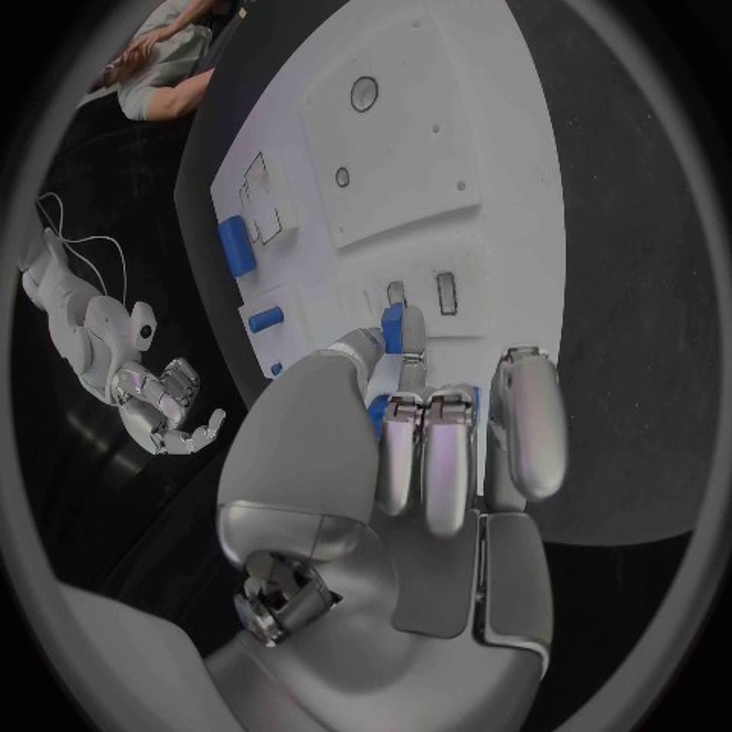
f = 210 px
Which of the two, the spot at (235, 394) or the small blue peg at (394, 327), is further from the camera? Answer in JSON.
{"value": "spot at (235, 394)"}

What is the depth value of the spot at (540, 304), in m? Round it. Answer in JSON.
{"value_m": 0.10}

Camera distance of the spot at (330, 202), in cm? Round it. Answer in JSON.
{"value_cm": 14}

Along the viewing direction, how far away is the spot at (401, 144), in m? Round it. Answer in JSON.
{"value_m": 0.10}

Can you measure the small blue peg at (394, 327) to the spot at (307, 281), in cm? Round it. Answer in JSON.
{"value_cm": 11}

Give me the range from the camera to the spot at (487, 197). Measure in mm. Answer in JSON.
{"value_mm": 94}

